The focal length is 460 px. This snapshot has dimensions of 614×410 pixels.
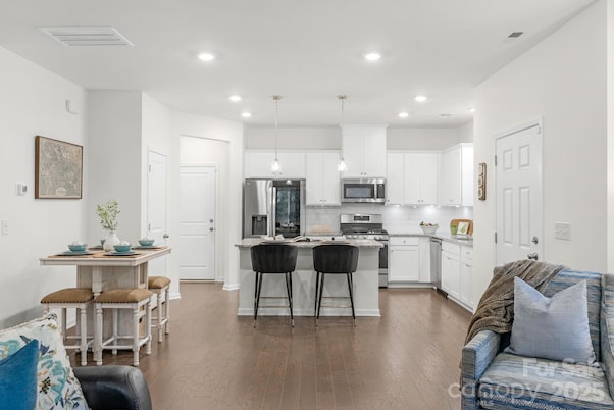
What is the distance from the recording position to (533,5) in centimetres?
317

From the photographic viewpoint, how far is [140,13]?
3311 millimetres

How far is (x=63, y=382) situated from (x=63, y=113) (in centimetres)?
399

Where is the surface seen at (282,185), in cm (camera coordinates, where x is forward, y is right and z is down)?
(754, -41, -33)

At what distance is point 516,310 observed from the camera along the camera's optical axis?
2.62m

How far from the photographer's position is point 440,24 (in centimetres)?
351

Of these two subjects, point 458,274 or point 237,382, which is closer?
point 237,382

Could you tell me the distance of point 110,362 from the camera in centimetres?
393

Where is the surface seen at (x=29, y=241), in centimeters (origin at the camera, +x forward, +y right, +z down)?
(442, -267, 35)

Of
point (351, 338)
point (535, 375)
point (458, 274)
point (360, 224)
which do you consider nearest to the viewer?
point (535, 375)

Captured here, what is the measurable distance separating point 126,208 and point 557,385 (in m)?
4.77

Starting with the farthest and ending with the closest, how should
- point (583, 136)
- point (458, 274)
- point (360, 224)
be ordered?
point (360, 224) > point (458, 274) > point (583, 136)

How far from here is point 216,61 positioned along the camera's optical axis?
4.42 metres

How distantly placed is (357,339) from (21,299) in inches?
127

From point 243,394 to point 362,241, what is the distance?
2920mm

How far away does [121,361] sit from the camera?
12.9ft

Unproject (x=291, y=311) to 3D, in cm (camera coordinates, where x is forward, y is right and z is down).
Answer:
(513, -18, 118)

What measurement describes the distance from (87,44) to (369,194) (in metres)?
4.89

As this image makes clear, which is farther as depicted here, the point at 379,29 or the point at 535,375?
the point at 379,29

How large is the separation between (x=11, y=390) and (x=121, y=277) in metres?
2.82

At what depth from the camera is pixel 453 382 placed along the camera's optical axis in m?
3.46

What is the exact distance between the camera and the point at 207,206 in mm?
8037

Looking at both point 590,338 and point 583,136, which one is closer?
point 590,338
